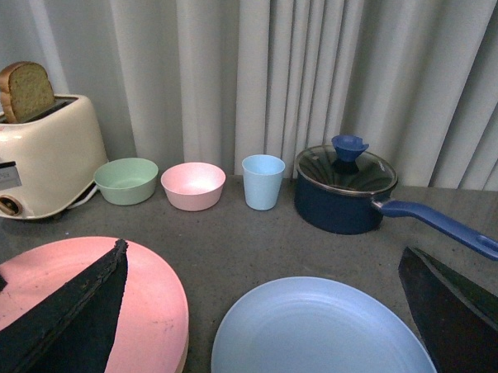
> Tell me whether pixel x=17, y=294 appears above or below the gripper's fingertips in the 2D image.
Below.
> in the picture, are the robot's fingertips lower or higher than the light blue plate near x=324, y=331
Higher.
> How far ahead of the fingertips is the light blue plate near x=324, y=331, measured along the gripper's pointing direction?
Around 166 mm.
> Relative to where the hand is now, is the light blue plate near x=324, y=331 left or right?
Right.
